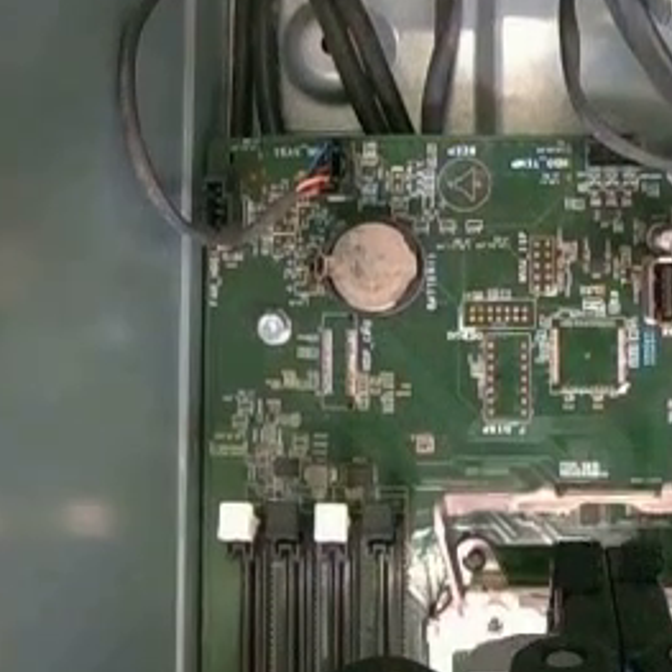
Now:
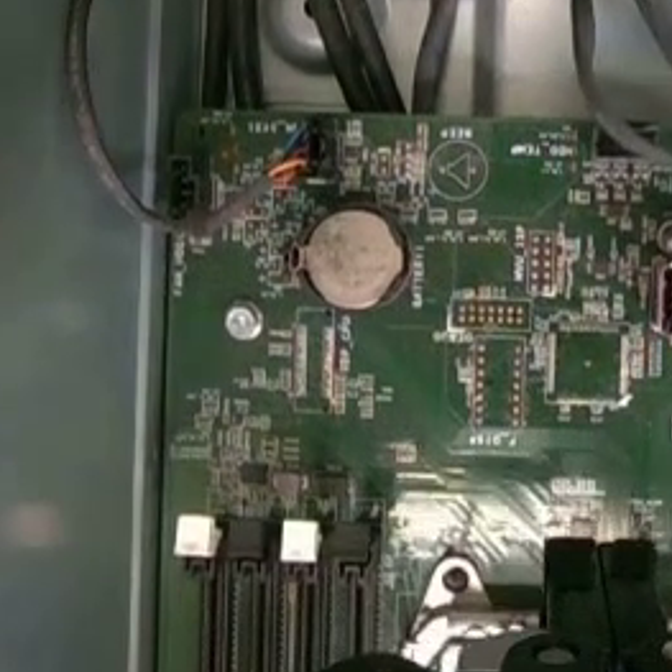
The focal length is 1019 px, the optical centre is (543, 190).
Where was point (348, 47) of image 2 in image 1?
[362, 78]
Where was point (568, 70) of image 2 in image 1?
[559, 90]
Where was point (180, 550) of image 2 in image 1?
[222, 535]
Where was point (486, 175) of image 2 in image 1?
[490, 187]
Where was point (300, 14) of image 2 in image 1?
[317, 50]
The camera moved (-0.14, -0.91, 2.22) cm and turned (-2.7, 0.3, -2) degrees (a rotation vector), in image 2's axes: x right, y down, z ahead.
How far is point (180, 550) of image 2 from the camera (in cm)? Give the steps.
Same point in image 1: (222, 535)
Lens distortion: small
Without the rotation = (222, 535) rotated by (2.7, -0.3, 2) degrees = (210, 472)
Shift in y = 472 - 550 = -78 px
Pixels from centre = 472 - 190 = 282 px
Depth = (focal length × move down - pixels from centre × move ahead) / shift = (1019 × (-0.91) - 282 × 2.22) / (-78) = (-927.29 - 626.04) / (-78) = -1553.33 / (-78) = 19.9 cm
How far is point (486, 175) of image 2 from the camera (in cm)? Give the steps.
Same point in image 1: (490, 187)
Lens distortion: small
Without the rotation = (490, 187) rotated by (2.7, -0.3, 2) degrees = (486, 137)
Shift in y = 137 - 175 = -38 px
Pixels from centre = 137 - 190 = -53 px
Depth = (focal length × move down - pixels from centre × move ahead) / shift = (1019 × (-0.91) - (-53) × 2.22) / (-38) = (-927.29 - (-117.66)) / (-38) = -809.63 / (-38) = 21.3 cm
